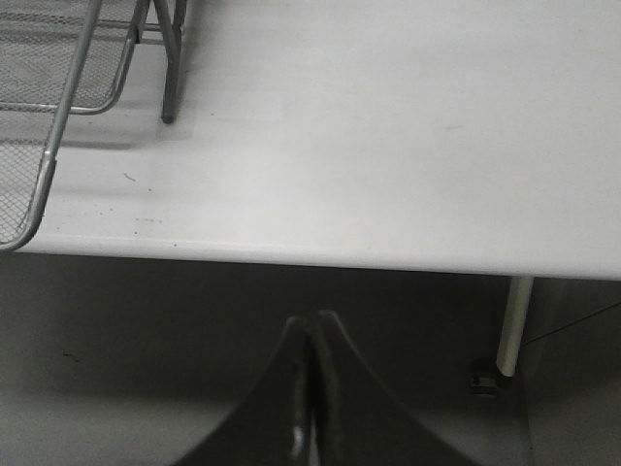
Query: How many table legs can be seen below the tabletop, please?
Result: One table leg
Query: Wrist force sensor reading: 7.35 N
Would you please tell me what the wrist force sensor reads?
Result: 7.35 N
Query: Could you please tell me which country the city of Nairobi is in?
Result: Kenya
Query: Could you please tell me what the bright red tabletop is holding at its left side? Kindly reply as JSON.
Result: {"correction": "The tabletop is white, not bright red.", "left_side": "a grey metal mesh rack or tray"}
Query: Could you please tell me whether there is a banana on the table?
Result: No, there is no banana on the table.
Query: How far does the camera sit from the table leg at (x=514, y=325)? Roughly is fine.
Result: 91 centimetres
